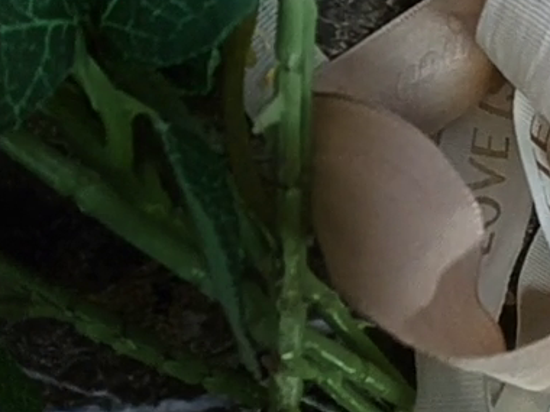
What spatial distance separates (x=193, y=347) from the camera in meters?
0.099

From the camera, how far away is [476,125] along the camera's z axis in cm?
9.9

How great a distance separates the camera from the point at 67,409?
0.307 feet

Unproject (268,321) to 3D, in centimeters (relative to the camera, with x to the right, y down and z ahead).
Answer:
(-0.1, 1.8, 7.7)

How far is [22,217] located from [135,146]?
36 millimetres

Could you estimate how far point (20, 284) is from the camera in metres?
0.076

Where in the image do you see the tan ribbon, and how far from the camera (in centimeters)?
(401, 226), 6.5 centimeters

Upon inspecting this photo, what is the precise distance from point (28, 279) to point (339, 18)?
7.9 cm

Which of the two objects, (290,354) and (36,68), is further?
(290,354)

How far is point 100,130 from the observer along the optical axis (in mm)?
67

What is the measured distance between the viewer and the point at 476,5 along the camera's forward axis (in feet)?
0.312

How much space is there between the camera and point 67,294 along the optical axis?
83 mm

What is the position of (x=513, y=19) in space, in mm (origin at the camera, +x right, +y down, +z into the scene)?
(43, -33, 78)

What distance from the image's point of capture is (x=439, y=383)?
0.278 feet

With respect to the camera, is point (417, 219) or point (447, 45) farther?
point (447, 45)

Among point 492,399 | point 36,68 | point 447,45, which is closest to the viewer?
point 36,68
